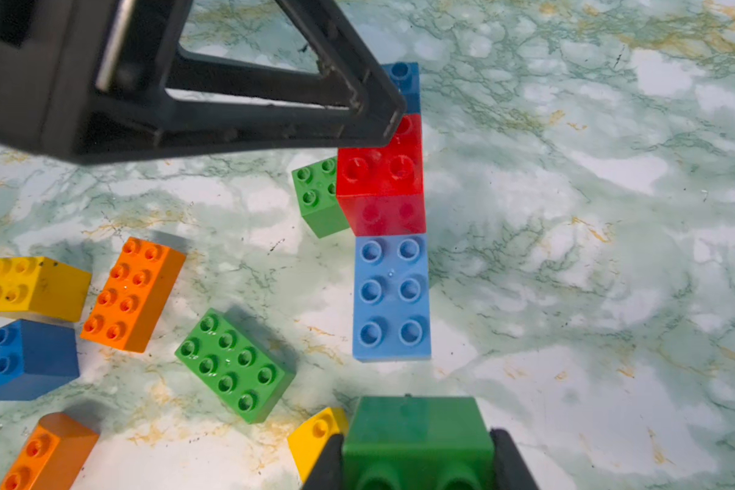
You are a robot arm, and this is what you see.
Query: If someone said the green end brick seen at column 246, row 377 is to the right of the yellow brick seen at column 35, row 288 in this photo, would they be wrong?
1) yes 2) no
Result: 2
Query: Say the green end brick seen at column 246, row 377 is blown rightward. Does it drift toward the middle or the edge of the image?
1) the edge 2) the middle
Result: 2
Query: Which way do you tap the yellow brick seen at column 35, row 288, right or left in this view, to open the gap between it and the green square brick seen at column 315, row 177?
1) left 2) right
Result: 1
